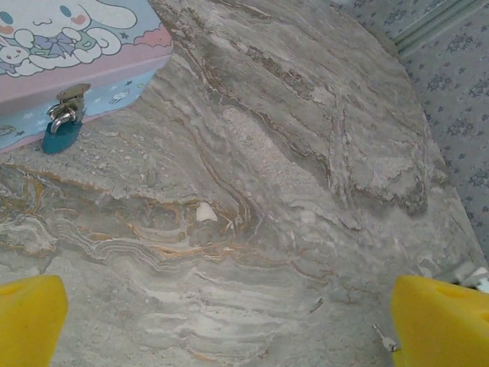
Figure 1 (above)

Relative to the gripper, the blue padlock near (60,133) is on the left.
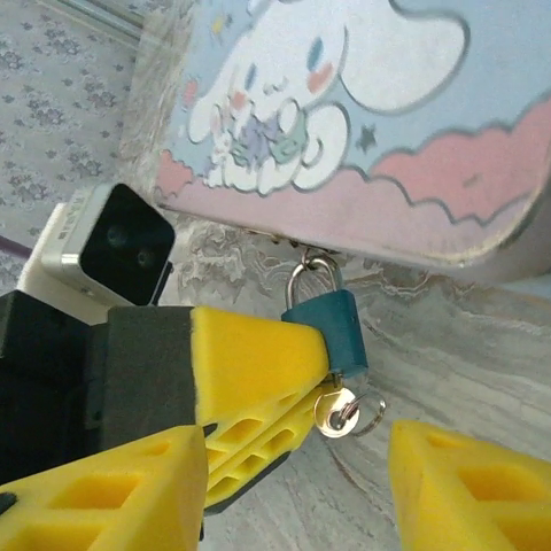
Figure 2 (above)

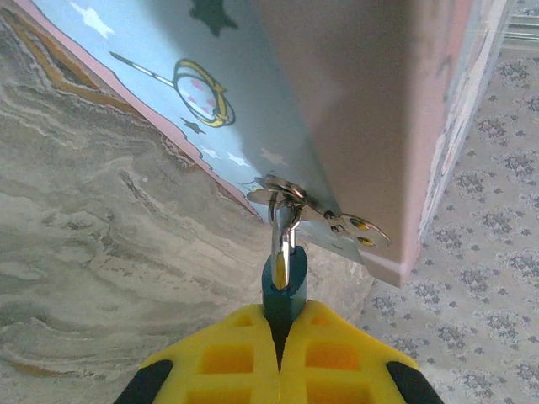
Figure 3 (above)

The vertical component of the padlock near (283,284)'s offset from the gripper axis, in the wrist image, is 2 cm up.
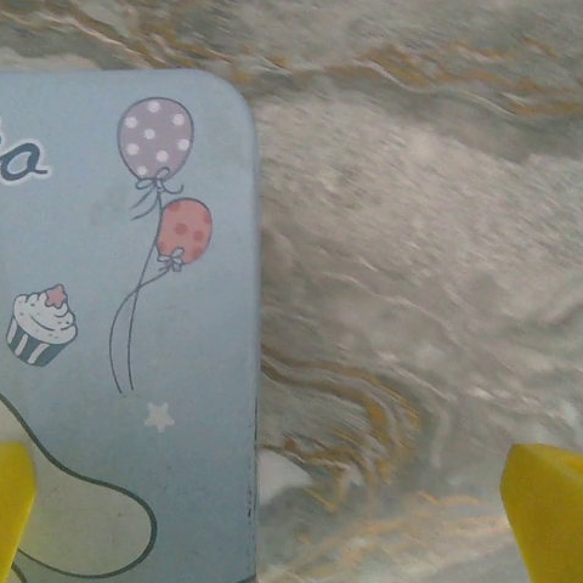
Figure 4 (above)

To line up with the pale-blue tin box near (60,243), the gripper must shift left.
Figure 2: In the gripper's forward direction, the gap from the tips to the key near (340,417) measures 3 cm.
